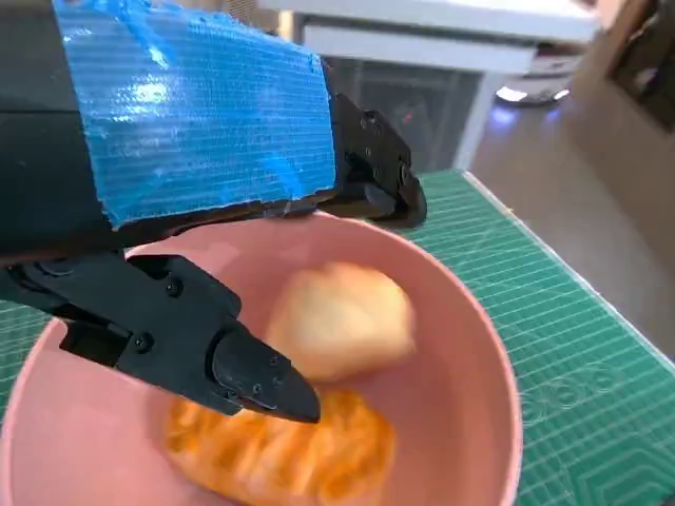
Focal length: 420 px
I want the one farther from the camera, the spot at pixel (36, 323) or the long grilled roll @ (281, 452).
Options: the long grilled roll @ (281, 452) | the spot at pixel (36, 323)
the spot at pixel (36, 323)
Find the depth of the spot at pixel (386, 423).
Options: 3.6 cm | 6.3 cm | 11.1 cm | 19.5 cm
19.5 cm
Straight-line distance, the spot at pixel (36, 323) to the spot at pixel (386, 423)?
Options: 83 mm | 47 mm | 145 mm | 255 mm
255 mm
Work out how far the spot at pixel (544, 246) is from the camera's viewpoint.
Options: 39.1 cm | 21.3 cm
39.1 cm
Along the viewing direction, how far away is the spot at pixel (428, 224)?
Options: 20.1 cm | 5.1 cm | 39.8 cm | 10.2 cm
39.8 cm
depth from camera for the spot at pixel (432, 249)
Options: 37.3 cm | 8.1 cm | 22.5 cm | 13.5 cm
37.3 cm
